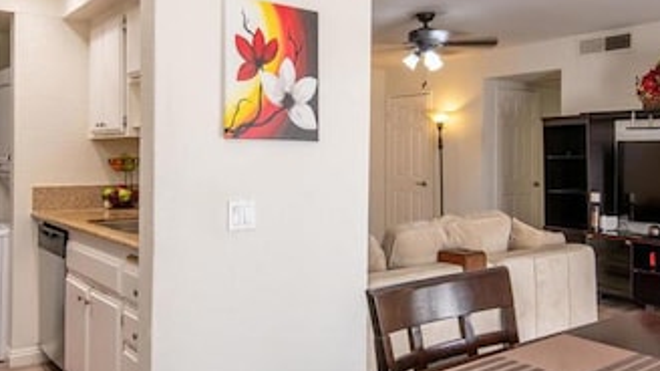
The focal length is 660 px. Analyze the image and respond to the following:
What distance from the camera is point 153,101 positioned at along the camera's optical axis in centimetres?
214

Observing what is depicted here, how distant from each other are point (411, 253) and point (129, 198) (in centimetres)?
195

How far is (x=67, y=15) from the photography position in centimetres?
410

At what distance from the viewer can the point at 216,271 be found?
2.25 m

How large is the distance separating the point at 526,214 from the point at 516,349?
252 inches

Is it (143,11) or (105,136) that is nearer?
(143,11)

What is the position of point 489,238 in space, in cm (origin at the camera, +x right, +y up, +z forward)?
(93, -32, 384)

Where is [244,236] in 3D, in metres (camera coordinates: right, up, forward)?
(-0.30, -0.18, 2.32)

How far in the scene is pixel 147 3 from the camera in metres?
2.16

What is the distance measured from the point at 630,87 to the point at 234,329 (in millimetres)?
5035

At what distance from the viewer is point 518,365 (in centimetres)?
154

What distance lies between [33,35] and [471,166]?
15.8ft

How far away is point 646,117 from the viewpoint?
559 cm

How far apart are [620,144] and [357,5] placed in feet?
13.2

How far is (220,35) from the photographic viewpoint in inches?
89.0

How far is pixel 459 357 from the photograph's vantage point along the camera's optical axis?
5.94 feet

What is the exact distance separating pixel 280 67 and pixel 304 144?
0.96ft

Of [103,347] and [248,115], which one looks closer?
[248,115]

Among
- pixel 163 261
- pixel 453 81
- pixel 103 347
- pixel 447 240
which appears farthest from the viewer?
pixel 453 81

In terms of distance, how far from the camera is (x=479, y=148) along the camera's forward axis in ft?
24.0

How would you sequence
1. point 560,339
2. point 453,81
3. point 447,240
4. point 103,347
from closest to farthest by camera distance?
point 560,339 → point 103,347 → point 447,240 → point 453,81

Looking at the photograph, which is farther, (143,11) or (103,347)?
(103,347)

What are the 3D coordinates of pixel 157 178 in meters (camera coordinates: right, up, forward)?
(-0.56, 0.02, 2.14)
